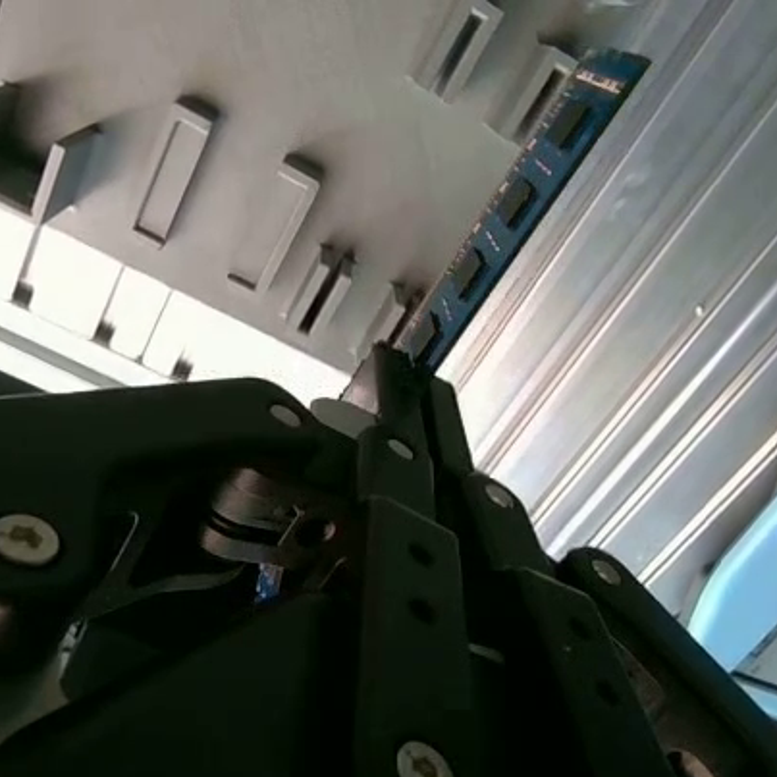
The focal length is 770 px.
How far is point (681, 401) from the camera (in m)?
0.373
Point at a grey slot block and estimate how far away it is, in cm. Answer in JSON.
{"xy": [186, 133], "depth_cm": 29.8}
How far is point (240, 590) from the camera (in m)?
0.113
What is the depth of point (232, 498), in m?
0.109
